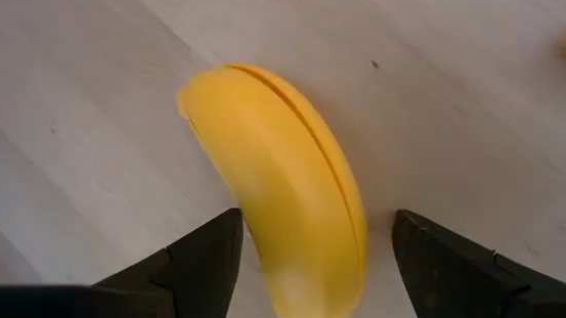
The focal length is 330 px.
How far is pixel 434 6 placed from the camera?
9.3 centimetres

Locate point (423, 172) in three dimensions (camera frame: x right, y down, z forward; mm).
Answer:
(43, 4, 99)

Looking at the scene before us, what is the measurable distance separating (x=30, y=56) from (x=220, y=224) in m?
0.124

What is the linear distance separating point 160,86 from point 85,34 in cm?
4.1

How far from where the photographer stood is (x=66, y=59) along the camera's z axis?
13.8 centimetres

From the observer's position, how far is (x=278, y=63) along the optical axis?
4.33 inches

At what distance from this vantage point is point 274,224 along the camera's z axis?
0.085m

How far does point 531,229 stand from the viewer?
92mm

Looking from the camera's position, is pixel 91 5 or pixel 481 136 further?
pixel 91 5

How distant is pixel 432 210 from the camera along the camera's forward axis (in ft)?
0.328

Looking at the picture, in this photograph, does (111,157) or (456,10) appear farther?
(111,157)

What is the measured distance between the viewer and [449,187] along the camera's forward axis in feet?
0.320

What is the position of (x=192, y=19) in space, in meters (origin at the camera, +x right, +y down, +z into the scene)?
(-0.032, -0.049, 0.118)

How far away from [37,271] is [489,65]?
0.206 m

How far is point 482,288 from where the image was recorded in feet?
0.205

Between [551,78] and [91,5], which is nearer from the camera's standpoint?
[551,78]

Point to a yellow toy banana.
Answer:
(288, 183)
